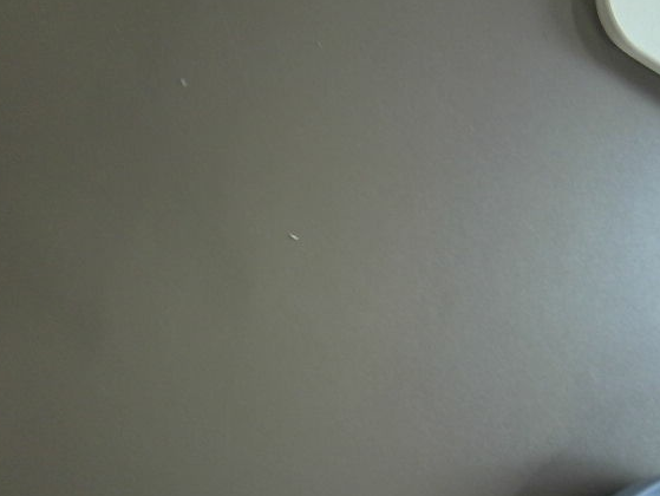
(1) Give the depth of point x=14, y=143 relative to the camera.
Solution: 20.8 centimetres.
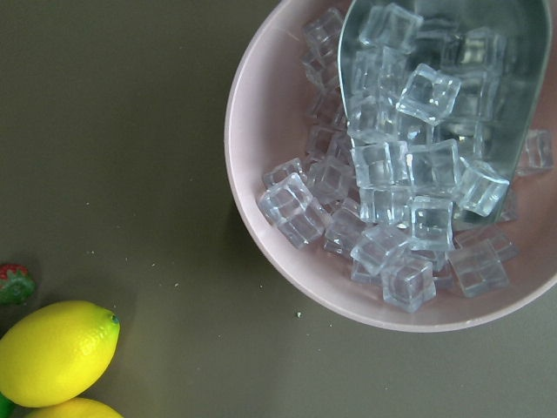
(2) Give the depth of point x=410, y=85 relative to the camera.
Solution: 21.1 centimetres.
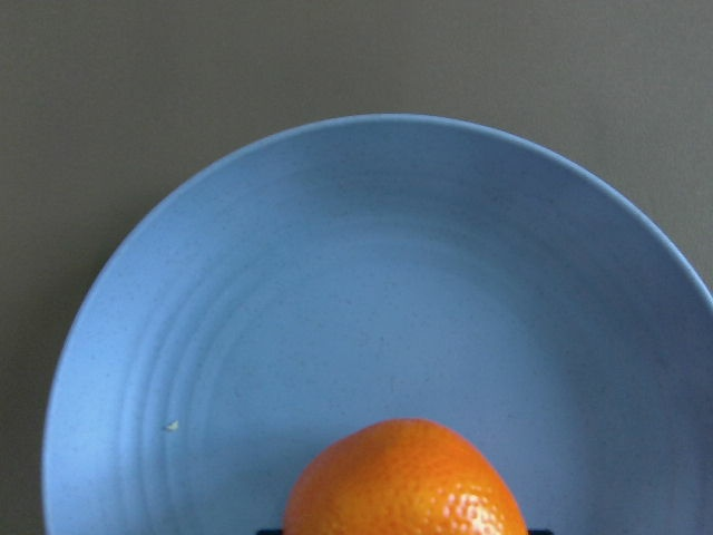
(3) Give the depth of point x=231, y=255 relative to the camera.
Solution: 19.0 centimetres.
